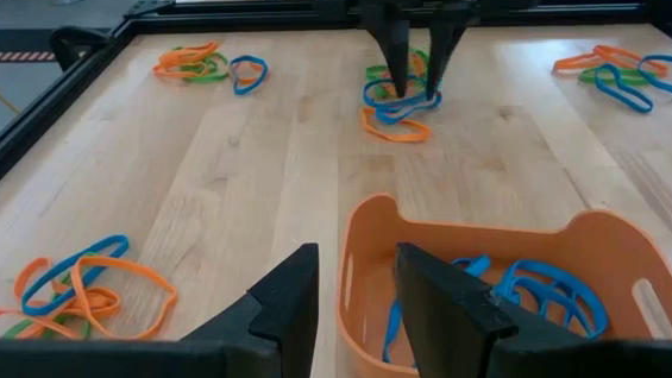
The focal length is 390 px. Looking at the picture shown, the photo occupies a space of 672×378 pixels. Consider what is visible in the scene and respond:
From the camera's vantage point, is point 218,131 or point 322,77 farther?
point 322,77

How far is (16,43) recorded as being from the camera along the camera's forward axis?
100.78 inches

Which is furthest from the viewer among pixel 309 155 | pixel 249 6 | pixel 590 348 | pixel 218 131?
pixel 249 6

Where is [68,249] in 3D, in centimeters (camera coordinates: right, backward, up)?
(-19.6, -27.1, -4.4)

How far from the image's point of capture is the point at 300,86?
1.435 feet

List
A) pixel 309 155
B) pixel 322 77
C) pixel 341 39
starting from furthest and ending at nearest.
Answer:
pixel 341 39, pixel 322 77, pixel 309 155

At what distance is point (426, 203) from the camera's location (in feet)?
0.98

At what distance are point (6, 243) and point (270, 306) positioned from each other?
315 millimetres

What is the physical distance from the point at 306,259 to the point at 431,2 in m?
0.31

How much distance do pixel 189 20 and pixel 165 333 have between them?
47.2cm

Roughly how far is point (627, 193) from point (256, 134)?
31.5 cm

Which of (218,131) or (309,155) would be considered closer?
(309,155)

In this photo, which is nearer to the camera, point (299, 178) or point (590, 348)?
point (590, 348)

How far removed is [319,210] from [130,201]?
155mm

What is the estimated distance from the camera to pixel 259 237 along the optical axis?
0.910 feet

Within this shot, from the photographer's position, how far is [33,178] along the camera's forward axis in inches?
12.94

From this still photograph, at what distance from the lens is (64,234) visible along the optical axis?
281 mm

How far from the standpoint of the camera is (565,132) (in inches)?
14.31

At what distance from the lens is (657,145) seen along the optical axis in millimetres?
348

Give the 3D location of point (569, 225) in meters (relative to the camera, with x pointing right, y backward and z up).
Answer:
(0.133, -0.223, -0.021)

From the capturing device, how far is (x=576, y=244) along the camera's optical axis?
0.740 feet

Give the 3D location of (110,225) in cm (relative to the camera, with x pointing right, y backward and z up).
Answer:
(-17.4, -28.8, -2.8)

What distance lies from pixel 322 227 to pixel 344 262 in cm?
9.4
